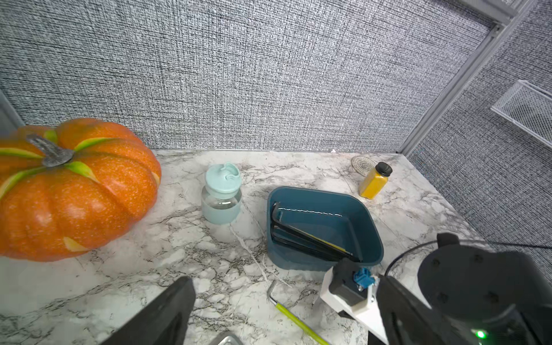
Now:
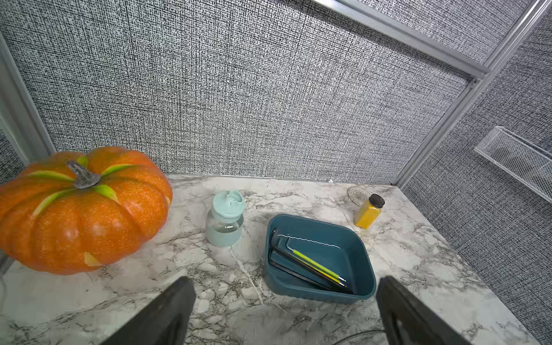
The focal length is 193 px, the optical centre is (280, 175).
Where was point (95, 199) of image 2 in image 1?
[67, 178]
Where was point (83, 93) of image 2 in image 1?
[44, 57]
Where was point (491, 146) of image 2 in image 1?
[510, 103]
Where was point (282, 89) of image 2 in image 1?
[277, 45]
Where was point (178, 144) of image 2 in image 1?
[165, 115]
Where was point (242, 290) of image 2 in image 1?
[244, 267]
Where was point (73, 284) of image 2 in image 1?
[61, 270]
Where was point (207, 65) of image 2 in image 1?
[187, 17]
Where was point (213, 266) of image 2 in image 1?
[212, 244]
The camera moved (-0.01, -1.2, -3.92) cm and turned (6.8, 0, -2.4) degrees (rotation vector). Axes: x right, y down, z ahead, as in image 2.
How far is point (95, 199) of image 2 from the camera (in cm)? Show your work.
Match in image 1: (67, 178)
Lens distortion: small
Without the rotation = (67, 178) rotated by (-6.8, 0, 2.4) degrees = (65, 192)
Parallax in x = 65 - 95 = -30 px
Pixels from centre = 65 - 280 = -215 px
Depth = (focal length * move right - pixels from centre * move ahead) / parallax = (193 * (-0.01) - (-215) * (-3.92)) / (-30) = (-1.93 - 842.8) / (-30) = -844.73 / (-30) = 28.2 cm
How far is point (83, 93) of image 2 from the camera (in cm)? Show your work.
Match in image 1: (44, 57)
Lens distortion: small, but non-square pixels can throw off triangulation
Depth ~ 41.5 cm
